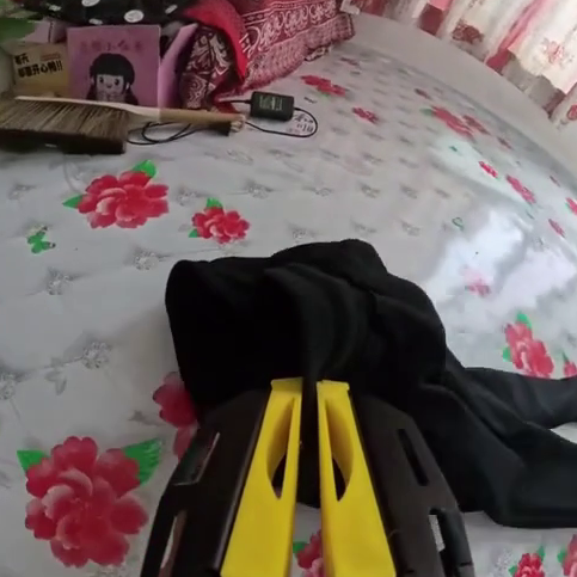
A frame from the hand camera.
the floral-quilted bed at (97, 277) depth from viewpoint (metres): 0.445
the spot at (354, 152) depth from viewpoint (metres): 0.849
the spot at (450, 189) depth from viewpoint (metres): 0.911
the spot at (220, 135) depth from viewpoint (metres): 0.729
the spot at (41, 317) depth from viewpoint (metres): 0.390
